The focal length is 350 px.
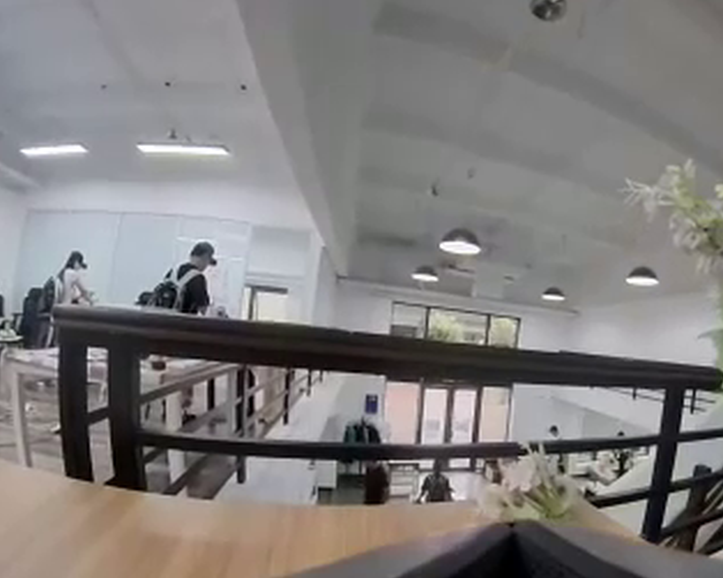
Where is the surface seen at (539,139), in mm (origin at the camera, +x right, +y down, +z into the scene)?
(1940, -1855, 3649)

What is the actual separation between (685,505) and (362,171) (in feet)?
19.236

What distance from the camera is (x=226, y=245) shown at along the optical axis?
16.597 ft

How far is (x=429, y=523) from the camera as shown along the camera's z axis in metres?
0.427

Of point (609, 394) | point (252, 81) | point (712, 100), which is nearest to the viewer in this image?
point (712, 100)

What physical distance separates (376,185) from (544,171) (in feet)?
8.409

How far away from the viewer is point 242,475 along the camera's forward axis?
1837 mm

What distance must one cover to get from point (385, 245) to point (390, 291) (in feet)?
2.828

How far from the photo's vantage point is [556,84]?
2.811 m

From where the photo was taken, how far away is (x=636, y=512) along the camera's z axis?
1.874m

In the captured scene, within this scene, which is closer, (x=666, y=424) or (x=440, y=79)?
(x=666, y=424)

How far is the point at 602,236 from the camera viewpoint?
17.148 ft

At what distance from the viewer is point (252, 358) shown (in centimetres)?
66.0

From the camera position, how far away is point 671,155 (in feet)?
9.900

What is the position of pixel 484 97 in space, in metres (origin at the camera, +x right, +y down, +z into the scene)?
(1.116, -2.017, 3.308)

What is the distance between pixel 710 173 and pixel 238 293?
6483 mm

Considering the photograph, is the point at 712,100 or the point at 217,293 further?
the point at 217,293

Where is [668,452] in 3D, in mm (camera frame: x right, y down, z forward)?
(874, 471, 668)

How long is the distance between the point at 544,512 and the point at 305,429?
2978 mm

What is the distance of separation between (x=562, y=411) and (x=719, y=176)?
4.842m

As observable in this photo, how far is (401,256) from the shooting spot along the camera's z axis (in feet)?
21.228

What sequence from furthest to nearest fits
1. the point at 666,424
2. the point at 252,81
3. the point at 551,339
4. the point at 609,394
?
the point at 551,339, the point at 609,394, the point at 252,81, the point at 666,424
